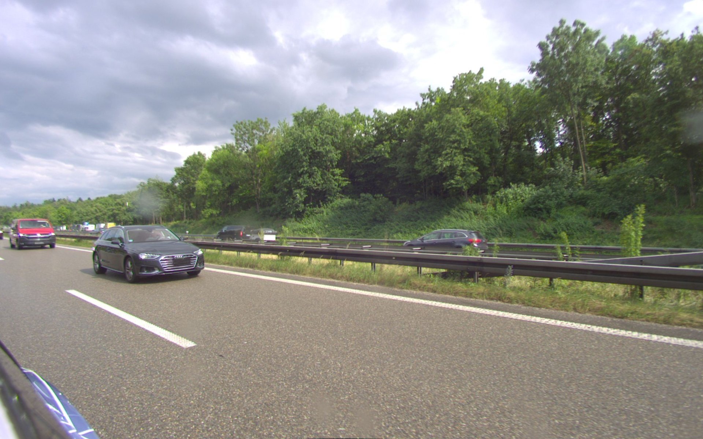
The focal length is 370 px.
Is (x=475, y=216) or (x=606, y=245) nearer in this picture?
(x=606, y=245)

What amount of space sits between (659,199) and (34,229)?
4470 cm

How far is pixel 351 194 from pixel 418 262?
46515mm

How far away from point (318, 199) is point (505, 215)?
29401 millimetres

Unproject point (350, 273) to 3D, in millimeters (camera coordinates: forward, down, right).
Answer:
(9159, 1349, 109)

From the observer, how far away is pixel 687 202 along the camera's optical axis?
25946mm

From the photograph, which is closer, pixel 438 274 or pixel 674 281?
pixel 674 281

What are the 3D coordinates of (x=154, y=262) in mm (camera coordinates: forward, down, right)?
(10247, 1201, -5370)

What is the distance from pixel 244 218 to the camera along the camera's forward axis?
6133 centimetres

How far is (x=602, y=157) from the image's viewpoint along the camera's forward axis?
37.5 meters

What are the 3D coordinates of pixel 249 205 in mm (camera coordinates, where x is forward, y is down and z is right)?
(66313, -2320, -17458)

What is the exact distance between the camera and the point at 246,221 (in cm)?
5961

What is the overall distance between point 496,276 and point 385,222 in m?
32.7

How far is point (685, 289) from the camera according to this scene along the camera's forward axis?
5733mm

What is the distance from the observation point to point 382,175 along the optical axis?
5366cm

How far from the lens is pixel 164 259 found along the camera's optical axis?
10.5 m

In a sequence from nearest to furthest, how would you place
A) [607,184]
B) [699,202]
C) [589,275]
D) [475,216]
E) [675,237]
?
[589,275]
[675,237]
[699,202]
[607,184]
[475,216]

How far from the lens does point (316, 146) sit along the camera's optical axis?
159 ft

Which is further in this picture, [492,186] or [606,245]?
[492,186]

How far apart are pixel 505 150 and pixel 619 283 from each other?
136 ft

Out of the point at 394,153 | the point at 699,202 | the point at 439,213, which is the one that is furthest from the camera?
the point at 394,153

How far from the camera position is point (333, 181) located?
172 feet

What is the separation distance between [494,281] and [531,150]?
4681cm
